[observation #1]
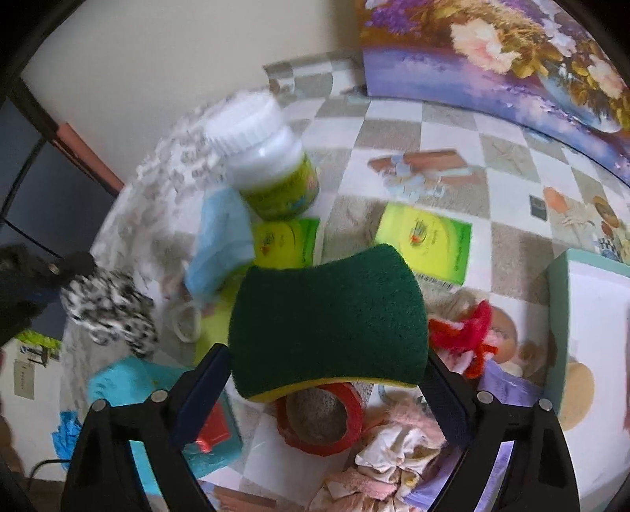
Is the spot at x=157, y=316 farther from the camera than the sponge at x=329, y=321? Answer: Yes.
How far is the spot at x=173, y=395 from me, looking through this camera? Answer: 67mm.
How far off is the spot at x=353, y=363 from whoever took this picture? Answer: 94mm.
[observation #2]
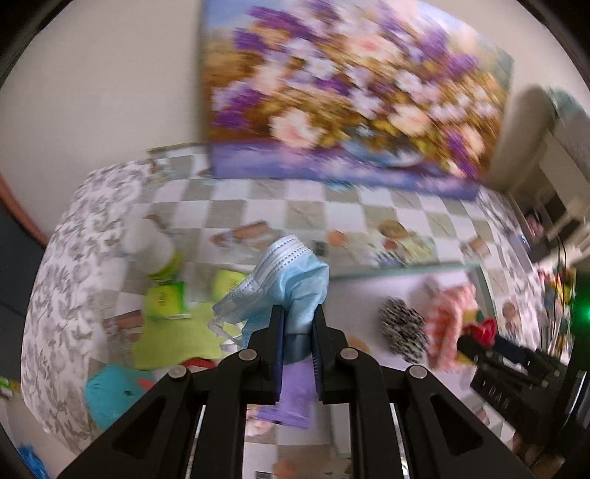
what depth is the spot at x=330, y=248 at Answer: 340mm.
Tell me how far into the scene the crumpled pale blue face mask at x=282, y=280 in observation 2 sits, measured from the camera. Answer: 124mm.
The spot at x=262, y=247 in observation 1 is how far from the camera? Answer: 169mm.
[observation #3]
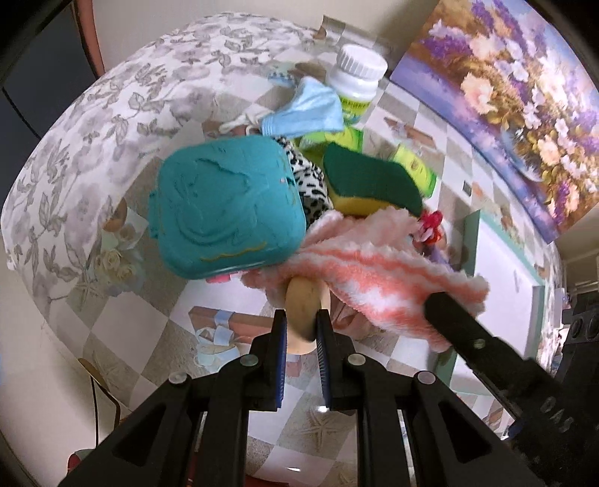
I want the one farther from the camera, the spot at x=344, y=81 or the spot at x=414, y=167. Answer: The spot at x=414, y=167.
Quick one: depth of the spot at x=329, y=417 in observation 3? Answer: 177mm.
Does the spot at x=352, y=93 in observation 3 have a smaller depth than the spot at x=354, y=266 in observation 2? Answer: Yes.
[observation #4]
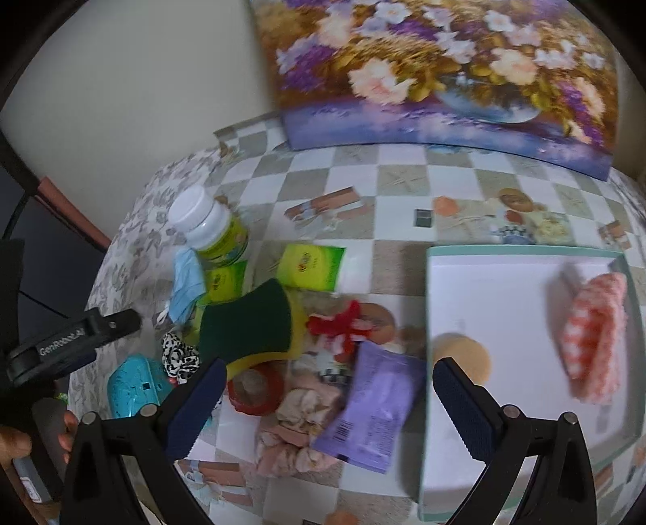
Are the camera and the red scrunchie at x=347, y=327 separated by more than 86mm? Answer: Yes.
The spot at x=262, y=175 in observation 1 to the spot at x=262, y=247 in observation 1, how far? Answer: 51mm.
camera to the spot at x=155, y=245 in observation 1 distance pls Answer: 251mm.
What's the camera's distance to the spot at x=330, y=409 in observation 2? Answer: 230mm.
